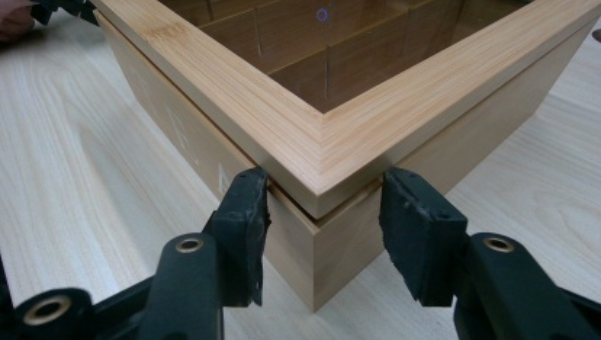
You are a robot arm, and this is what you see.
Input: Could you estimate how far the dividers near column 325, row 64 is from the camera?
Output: 6.9 in
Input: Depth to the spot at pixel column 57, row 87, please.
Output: 11.2 in
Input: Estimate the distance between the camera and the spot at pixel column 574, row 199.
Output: 7.4 in
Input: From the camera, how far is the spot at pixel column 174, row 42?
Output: 5.5 in
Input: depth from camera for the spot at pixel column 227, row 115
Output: 3.7 in
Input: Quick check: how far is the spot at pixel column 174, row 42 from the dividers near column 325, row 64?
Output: 3.1 in
